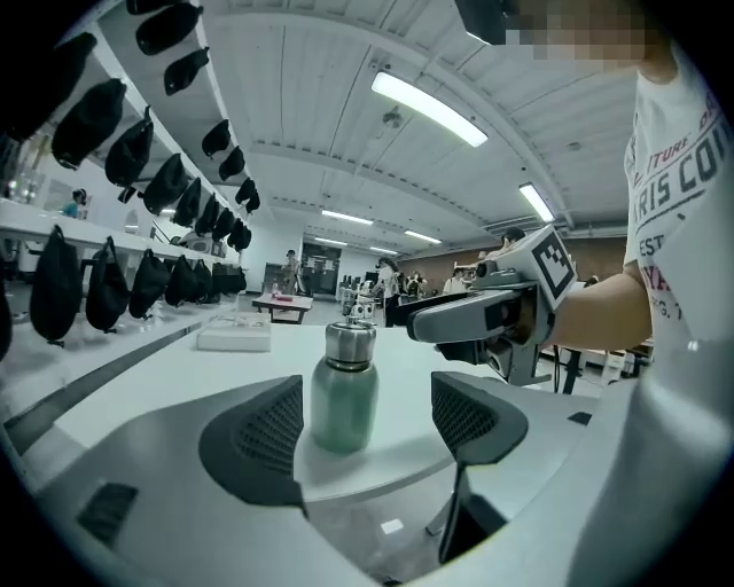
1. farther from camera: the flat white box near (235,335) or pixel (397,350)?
pixel (397,350)
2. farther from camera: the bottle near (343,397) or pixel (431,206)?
pixel (431,206)
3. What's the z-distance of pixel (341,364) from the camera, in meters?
0.150 m
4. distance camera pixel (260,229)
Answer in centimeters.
404.5 cm
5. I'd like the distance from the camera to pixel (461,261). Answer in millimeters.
4363 mm
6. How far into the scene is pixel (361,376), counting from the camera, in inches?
5.9 in
